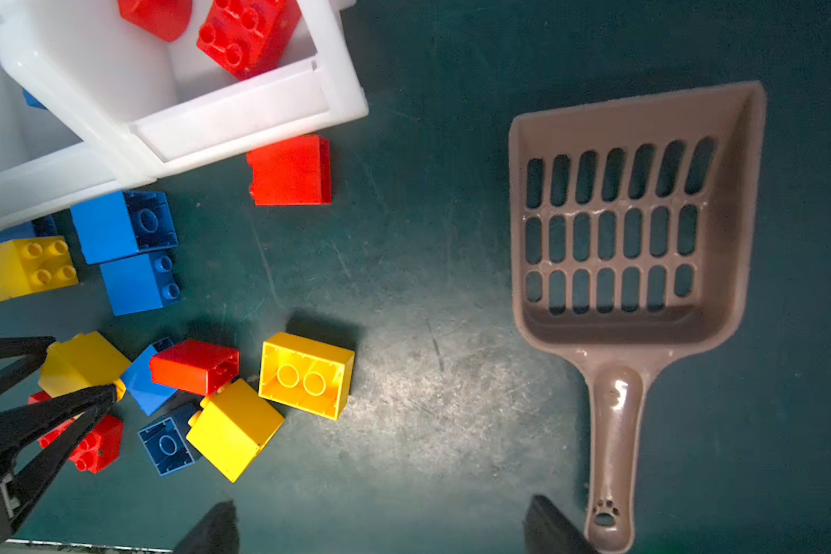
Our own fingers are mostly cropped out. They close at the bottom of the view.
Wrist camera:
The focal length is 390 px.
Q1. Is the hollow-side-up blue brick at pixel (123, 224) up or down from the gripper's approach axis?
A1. Up

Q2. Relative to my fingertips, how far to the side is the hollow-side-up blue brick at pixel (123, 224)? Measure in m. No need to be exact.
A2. Left: 0.13 metres

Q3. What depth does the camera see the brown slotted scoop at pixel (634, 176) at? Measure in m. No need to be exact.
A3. 0.17 metres

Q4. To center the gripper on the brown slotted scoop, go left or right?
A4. Right

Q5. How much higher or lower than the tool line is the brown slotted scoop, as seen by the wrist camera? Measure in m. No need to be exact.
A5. Up: 0.06 metres

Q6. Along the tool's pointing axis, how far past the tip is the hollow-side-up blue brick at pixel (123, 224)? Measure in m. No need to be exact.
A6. 0.15 metres

